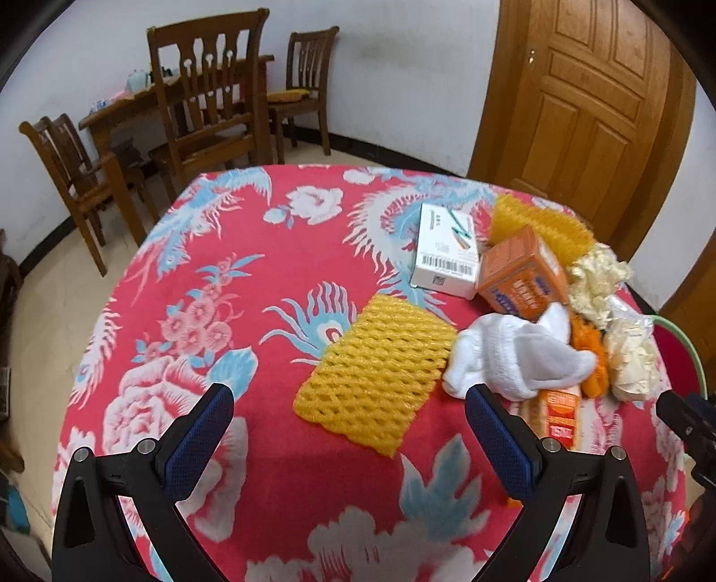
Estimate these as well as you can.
> I'm trying to figure out how much farther back the spot at (x=148, y=231) is than the spot at (x=418, y=184). Any idea? Tell me briefly.
Something like 87.7 cm.
> What's the length of the vector from the spot at (x=452, y=461) to the spot at (x=301, y=133)? Tell me briefly.
roughly 217.5 cm
> How far into the scene is the spot at (x=301, y=133), counting from the camera? Tell me briefly.
Roughly 175.2 cm from the viewpoint.
> is the spot at (x=520, y=345) more distant from the lens than the spot at (x=311, y=361)
Write 1 for yes and 0 for no.
0
> Does the spot at (x=452, y=461) fall at a range of less than 30 cm from the camera? Write 1 for yes and 0 for no.
1
> Range to the spot at (x=211, y=473)? Tell me briefly.
11.1 cm from the camera.
